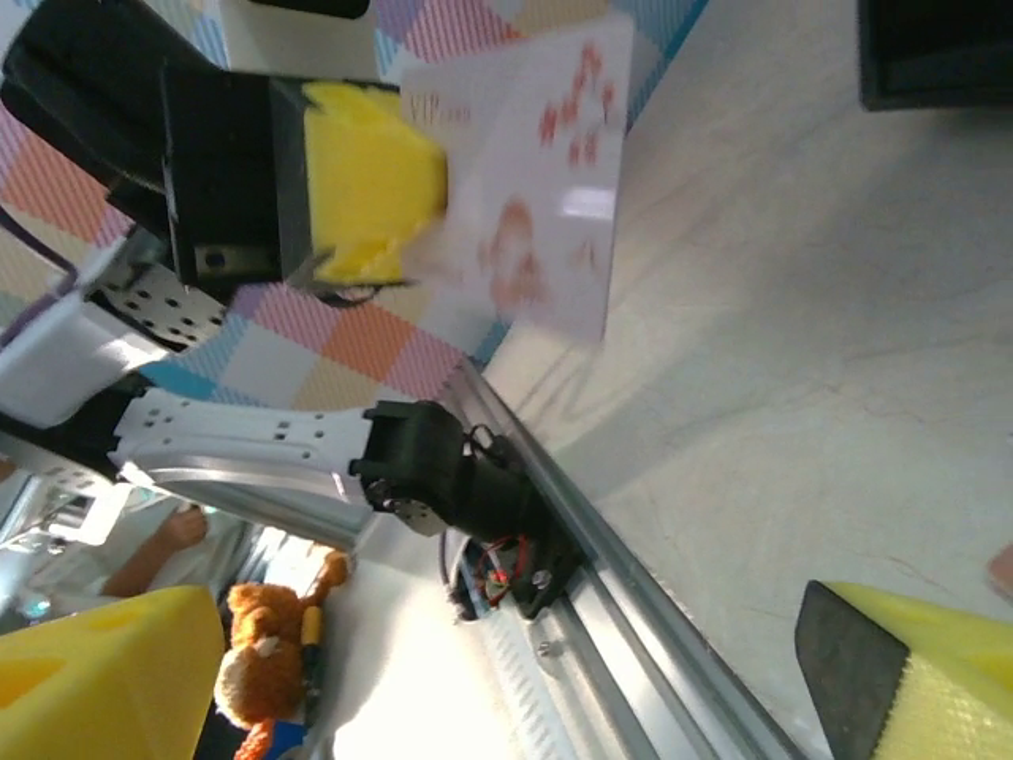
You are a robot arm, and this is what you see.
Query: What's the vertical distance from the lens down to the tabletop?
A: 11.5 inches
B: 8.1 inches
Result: A
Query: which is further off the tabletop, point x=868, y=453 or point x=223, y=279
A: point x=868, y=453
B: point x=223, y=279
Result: B
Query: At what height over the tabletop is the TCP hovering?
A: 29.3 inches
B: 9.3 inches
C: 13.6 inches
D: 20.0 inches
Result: B
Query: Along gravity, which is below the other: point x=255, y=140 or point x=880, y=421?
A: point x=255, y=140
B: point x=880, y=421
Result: B
